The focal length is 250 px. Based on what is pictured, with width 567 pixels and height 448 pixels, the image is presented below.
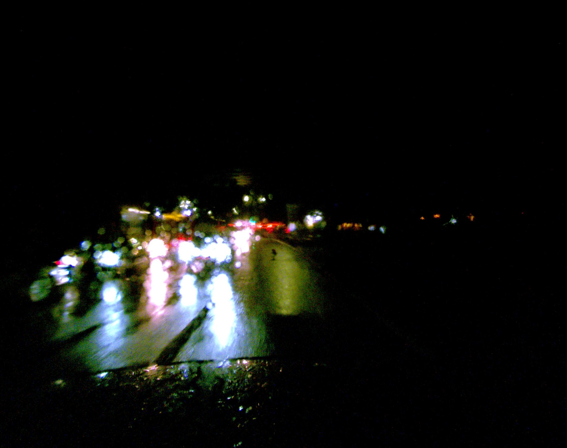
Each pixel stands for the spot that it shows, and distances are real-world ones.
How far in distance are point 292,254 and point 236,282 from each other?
8138mm

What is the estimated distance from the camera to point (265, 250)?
19.0 metres

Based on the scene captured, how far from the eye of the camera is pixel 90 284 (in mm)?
8448

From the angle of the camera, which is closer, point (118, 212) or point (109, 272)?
point (109, 272)

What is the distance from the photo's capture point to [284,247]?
73.7 feet

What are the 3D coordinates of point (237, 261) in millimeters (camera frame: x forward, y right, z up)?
(13256, -2557, -2018)

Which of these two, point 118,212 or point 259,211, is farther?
point 259,211

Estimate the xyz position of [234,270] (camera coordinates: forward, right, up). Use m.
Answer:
(10.49, -2.13, -1.97)

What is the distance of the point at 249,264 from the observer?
1233 cm

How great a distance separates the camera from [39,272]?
5757 mm

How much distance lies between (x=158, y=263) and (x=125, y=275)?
541cm

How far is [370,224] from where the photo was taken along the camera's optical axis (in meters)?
66.3

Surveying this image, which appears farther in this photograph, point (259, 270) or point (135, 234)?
point (135, 234)

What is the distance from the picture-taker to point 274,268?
34.6ft

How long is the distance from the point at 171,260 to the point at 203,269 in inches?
244

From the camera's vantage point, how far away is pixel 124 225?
731 inches

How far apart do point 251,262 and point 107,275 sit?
6166mm

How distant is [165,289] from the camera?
743cm

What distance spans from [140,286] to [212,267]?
2972mm

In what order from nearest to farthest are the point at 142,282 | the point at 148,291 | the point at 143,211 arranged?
the point at 148,291 → the point at 142,282 → the point at 143,211

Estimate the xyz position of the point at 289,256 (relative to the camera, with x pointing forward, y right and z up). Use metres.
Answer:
(14.73, 0.30, -1.94)

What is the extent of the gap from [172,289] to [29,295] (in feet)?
10.3

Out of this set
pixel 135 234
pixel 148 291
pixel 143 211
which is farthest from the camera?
pixel 143 211
